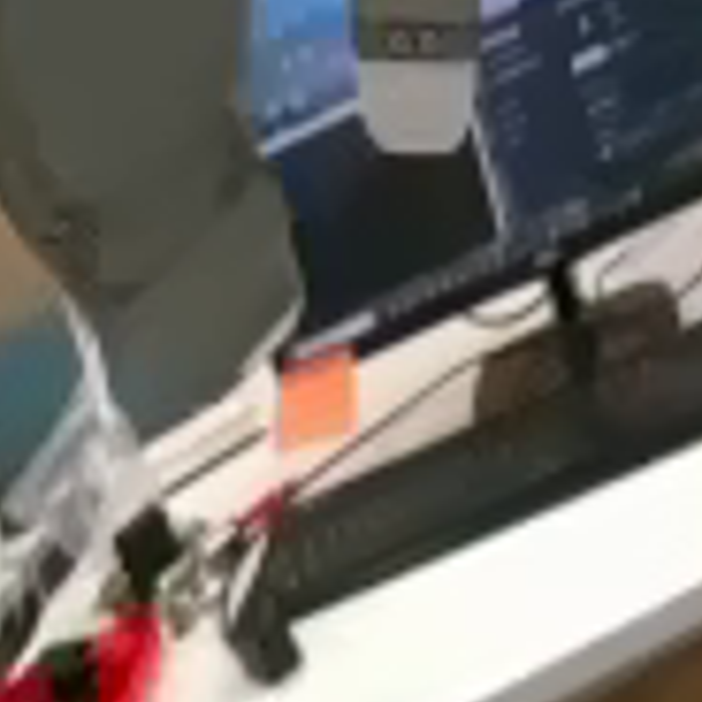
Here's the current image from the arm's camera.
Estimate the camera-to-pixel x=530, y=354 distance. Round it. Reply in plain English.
It's about 103 cm away.
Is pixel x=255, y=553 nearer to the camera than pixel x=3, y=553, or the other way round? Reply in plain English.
It looks like pixel x=255, y=553 is nearer.
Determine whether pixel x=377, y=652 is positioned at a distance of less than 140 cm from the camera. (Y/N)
Y
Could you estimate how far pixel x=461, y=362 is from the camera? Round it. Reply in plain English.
Roughly 115 cm from the viewpoint.
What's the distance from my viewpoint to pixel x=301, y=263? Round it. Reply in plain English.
Looks like 102 cm.
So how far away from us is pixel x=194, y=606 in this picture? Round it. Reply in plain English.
It's about 94 cm away.
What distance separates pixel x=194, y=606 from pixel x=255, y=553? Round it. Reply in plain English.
7 cm or so.
